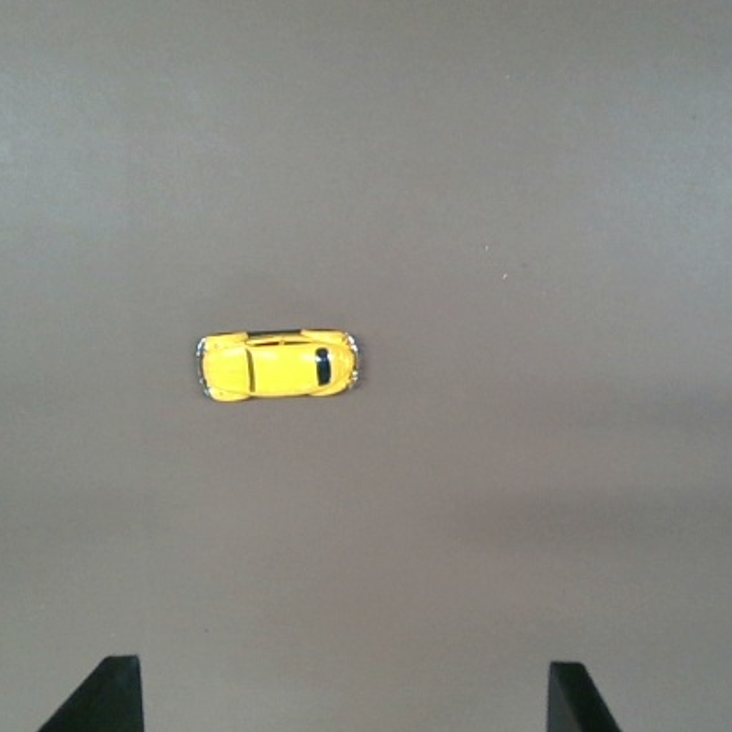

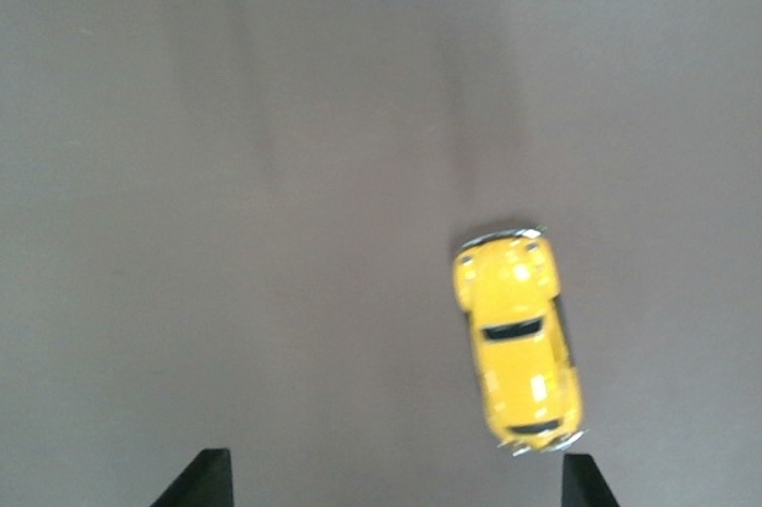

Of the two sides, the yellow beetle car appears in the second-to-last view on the left.
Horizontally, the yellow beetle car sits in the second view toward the right.
